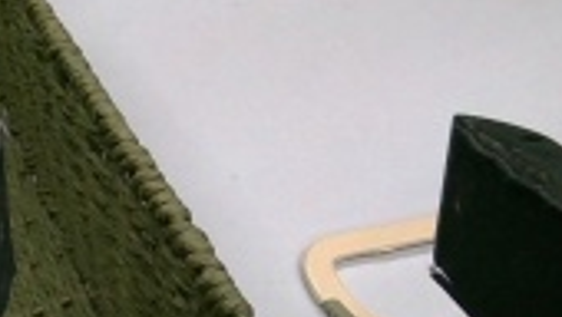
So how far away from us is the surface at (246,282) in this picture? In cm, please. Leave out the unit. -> 28.9
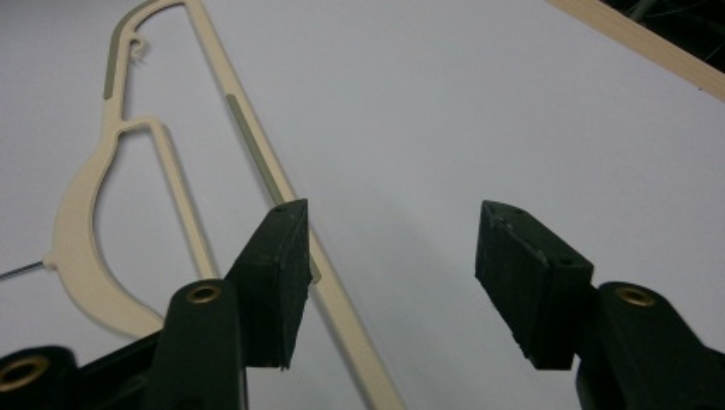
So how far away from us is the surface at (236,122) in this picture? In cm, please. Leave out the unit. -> 26.1
